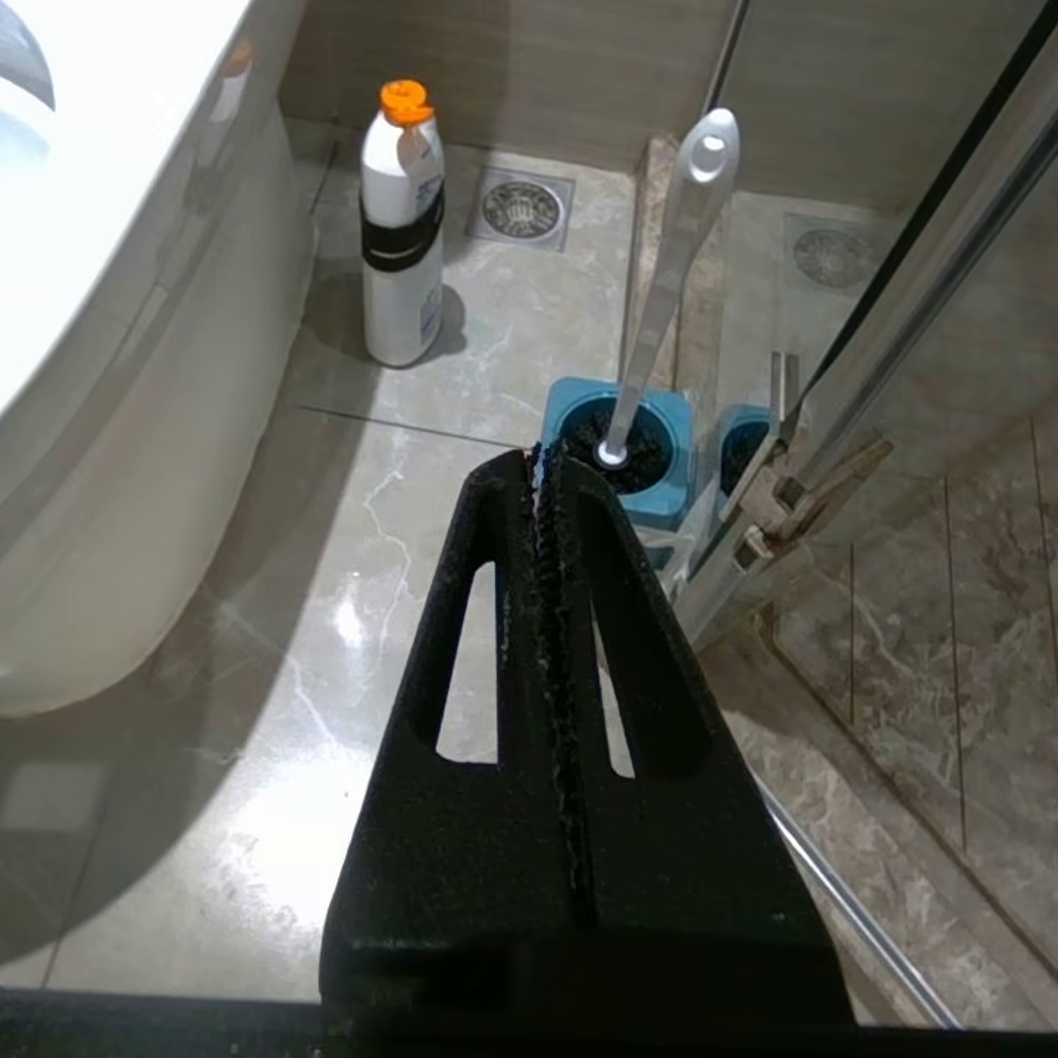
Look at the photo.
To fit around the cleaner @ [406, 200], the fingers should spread 0.061 metres.
